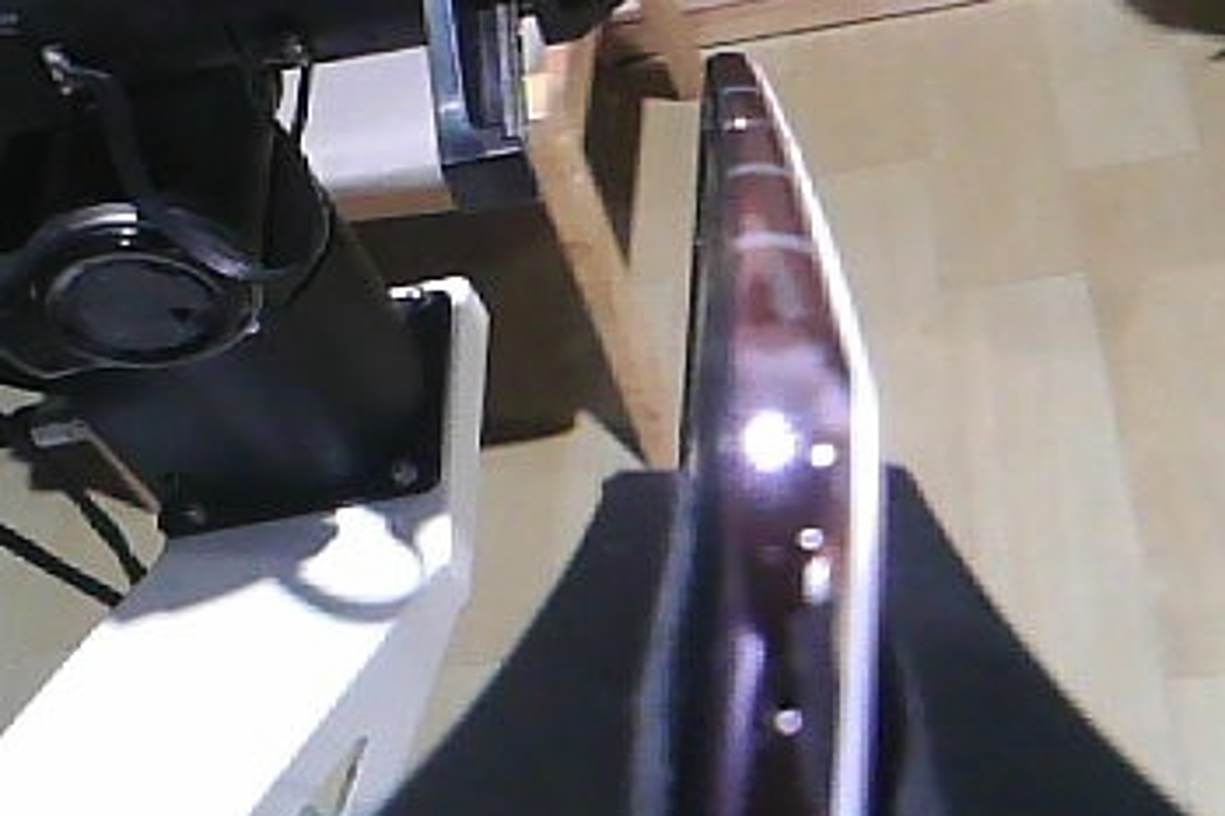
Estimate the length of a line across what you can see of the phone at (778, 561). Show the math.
True size ≈ 1.2 cm
Endpoints: (668, 556), (885, 566)
Size in the image = √((885 - 668)² + (566 - 556)²) = 217 px
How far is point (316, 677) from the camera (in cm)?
51.5
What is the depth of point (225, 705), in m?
0.511
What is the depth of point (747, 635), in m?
0.093
